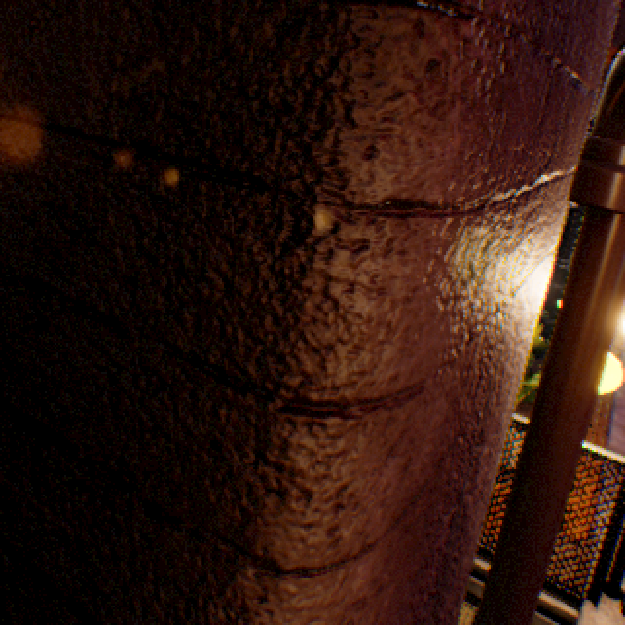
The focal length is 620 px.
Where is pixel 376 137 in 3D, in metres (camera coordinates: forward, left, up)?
(1.13, -0.12, 0.33)

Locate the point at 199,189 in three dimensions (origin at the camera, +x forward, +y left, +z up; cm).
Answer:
(127, 24, 26)

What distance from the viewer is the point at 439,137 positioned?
1199 mm

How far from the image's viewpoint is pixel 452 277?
147 centimetres

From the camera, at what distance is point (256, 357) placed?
1301mm

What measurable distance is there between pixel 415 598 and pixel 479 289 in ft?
3.81

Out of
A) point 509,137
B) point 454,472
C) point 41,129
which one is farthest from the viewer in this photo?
point 454,472

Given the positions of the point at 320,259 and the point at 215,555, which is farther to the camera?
the point at 215,555

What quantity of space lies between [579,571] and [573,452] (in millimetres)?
3395

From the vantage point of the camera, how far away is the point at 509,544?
2690 mm

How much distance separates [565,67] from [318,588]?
1719 millimetres

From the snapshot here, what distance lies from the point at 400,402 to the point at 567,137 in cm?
173

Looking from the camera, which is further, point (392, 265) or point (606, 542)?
point (606, 542)

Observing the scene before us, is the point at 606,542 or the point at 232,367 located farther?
the point at 606,542

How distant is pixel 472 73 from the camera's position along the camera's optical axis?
47.4 inches

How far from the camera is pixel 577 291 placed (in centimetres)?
233

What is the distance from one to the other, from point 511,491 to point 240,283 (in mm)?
1800

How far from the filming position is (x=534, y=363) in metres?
9.33

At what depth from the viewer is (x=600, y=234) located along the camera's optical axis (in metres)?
2.24

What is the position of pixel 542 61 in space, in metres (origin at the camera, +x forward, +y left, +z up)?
(1.66, -0.61, 0.69)

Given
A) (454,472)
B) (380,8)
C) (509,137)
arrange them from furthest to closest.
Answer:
1. (454,472)
2. (509,137)
3. (380,8)

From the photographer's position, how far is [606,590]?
5.17 meters

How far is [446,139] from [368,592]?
3.67 feet
